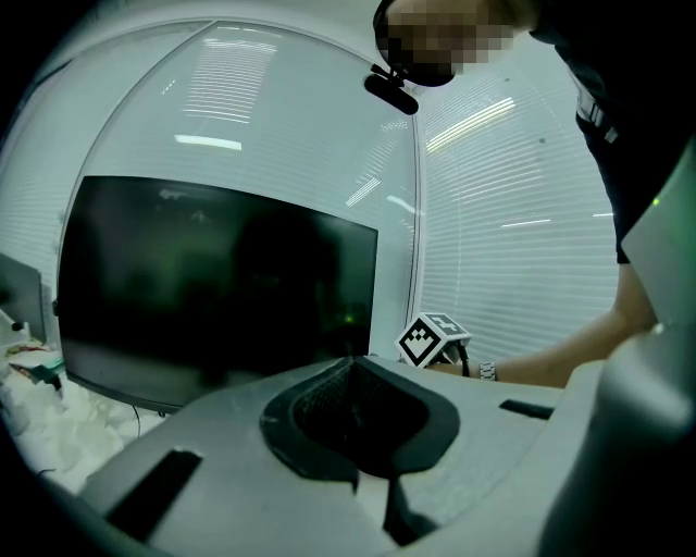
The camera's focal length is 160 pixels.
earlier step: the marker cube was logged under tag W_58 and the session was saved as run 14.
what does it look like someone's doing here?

someone seems to be handling or setting up some equipment, but the exact task isn't clear.

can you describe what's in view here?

a big dark monitor stands in front of glass panels with white blinds behind them. a person in a dark top leans in from the right, with a black-and-white patterned cube near their hand. there's a pale grey device with a black opening up front, and some white clutter off to the left.

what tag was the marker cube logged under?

it was logged under tag W_58.

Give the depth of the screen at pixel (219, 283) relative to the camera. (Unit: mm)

201 millimeters.

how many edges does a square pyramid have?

a square pyramid has 8 edges.

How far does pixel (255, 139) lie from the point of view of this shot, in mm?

I'd estimate 359 millimeters.

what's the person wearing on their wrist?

a metal-banded watch

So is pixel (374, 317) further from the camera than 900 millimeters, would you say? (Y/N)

N

